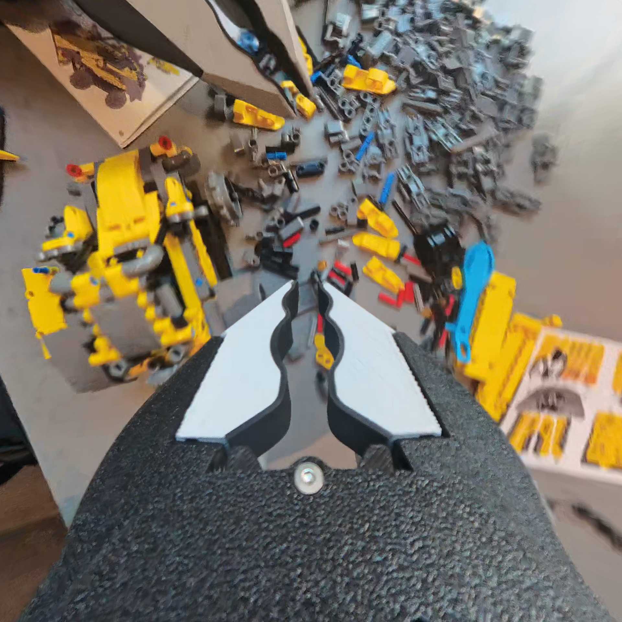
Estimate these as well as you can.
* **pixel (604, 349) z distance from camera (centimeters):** 24
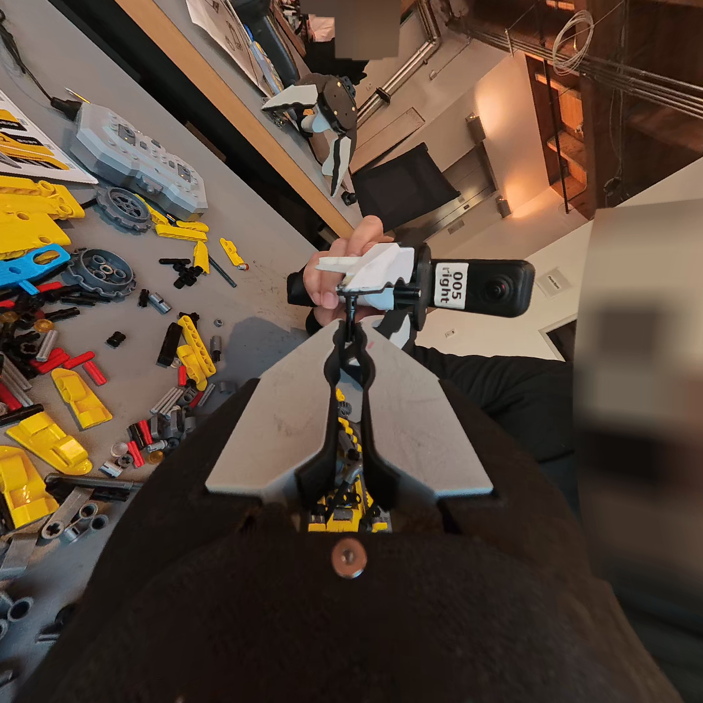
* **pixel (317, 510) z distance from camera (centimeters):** 19
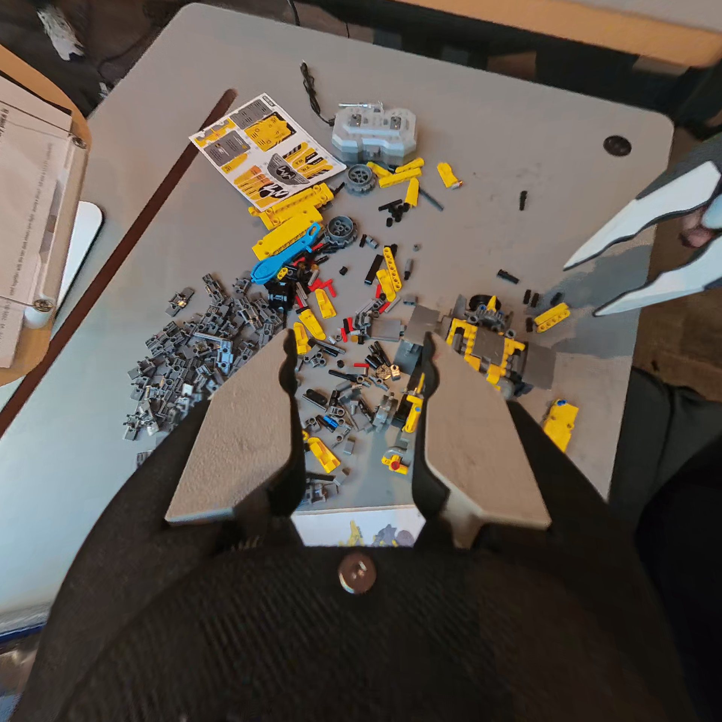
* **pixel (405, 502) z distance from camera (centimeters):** 29
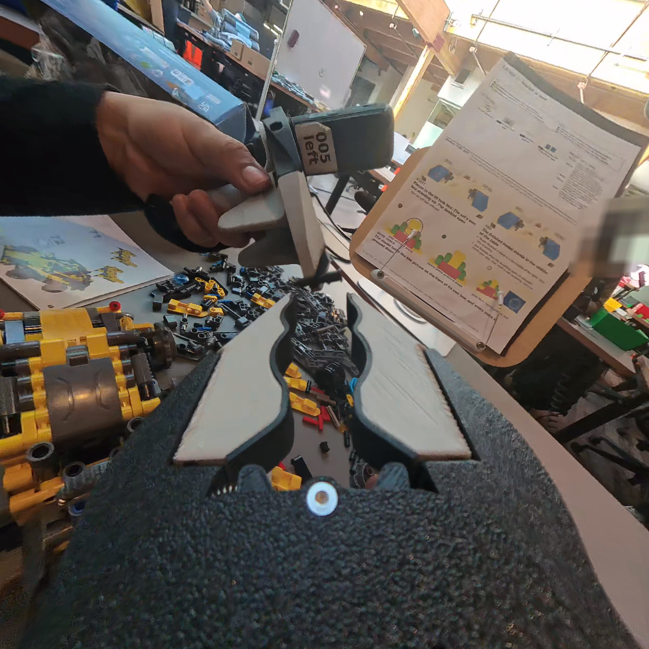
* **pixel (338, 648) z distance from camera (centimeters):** 4
